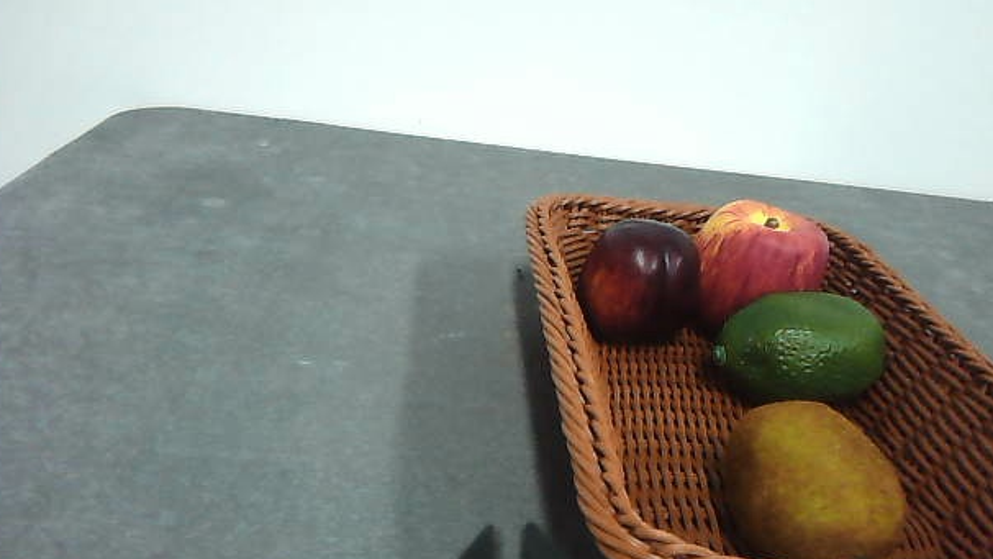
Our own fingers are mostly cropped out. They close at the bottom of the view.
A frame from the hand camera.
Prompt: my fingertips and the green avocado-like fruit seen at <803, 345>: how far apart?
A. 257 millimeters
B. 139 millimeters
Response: A

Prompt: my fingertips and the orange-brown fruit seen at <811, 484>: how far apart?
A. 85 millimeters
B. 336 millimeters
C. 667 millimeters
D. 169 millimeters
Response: D

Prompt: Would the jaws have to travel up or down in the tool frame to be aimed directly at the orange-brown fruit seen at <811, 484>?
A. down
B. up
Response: A

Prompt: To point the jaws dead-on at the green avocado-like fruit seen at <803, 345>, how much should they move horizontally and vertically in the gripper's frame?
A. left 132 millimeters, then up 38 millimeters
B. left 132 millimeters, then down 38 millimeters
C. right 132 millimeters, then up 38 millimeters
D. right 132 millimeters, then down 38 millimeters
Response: D

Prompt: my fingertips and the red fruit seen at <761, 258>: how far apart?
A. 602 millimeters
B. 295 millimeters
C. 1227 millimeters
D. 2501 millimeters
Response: B

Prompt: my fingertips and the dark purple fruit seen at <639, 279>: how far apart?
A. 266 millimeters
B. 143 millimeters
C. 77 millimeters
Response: A

